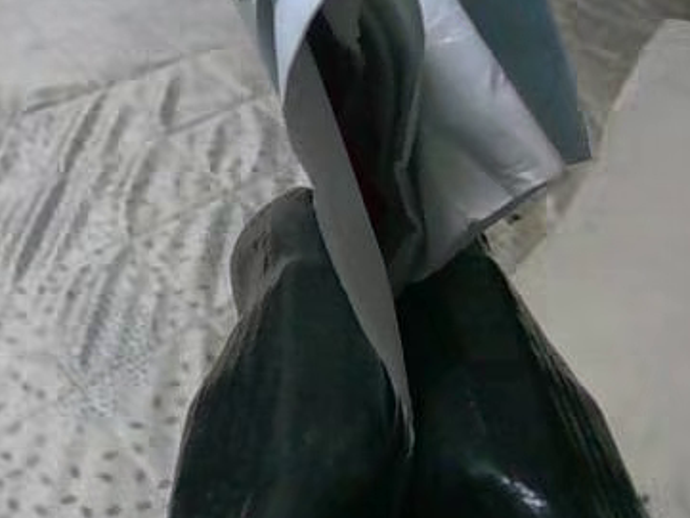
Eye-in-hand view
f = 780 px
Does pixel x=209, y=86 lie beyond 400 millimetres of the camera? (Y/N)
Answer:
Y.
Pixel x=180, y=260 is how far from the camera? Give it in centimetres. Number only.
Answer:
57.0
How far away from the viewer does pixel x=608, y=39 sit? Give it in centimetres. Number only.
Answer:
85.6
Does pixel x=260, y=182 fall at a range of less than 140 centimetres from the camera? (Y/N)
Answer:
Y.
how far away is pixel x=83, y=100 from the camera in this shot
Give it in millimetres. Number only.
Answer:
691
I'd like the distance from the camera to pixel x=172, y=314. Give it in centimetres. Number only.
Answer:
53.6
